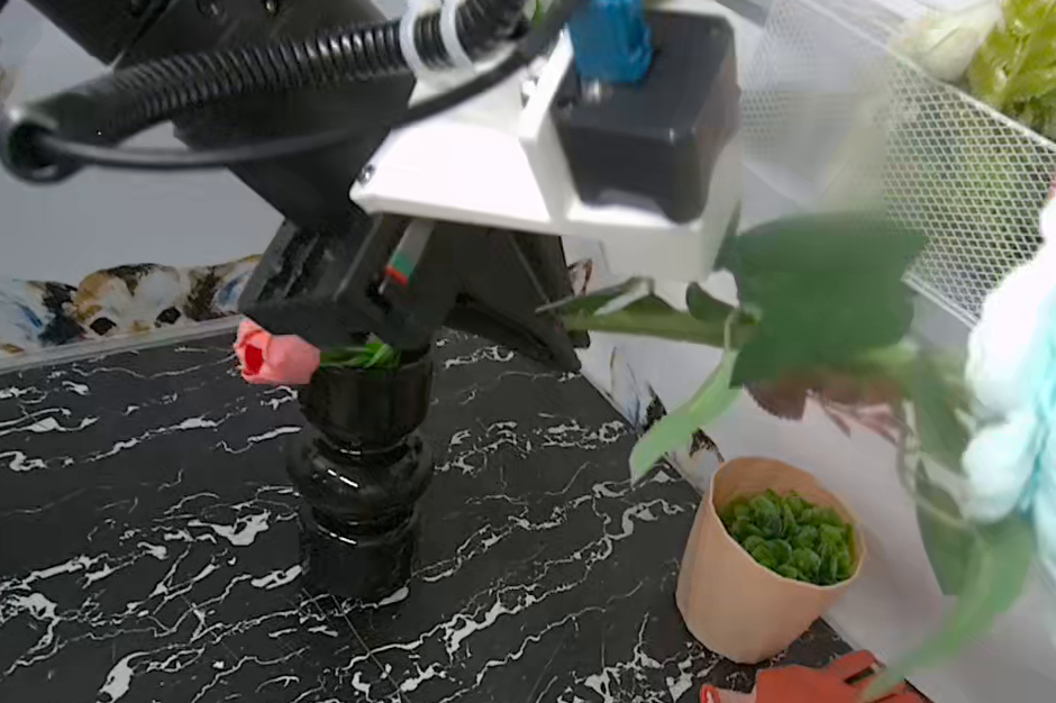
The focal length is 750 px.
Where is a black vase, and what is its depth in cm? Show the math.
Pixel: (361, 458)
Edge pixels: (290, 476), (429, 475)
Size in pixels = √((429 − 290)² + (476 − 475)²) = 139 px
Physical size ≈ 8.9 cm
Distance = focal length × physical size / size in pixels = 750 × 8.9 / 139 = 48.0 cm
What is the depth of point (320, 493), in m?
0.495
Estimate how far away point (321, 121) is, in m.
0.176
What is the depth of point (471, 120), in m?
0.170
